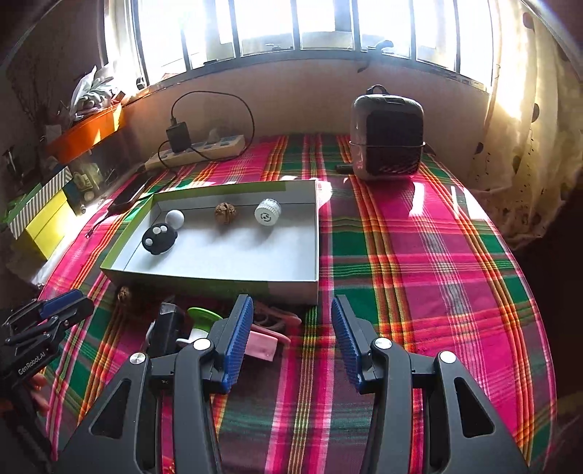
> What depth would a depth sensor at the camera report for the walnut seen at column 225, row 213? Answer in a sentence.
It's about 252 mm away.
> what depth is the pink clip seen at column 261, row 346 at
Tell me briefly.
Estimated at 142 mm.
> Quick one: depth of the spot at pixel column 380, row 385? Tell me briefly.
Somewhere near 63 mm.
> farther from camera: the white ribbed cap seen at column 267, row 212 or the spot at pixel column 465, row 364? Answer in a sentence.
I think the white ribbed cap seen at column 267, row 212.
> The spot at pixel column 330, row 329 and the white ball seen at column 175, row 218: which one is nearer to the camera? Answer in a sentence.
The spot at pixel column 330, row 329 is nearer.
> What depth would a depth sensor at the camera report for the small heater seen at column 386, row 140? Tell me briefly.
Roughly 264 mm from the viewpoint.
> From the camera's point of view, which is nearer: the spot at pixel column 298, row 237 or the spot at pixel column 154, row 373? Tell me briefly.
The spot at pixel column 154, row 373.
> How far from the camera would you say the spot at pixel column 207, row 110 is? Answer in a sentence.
I'd estimate 473 mm.
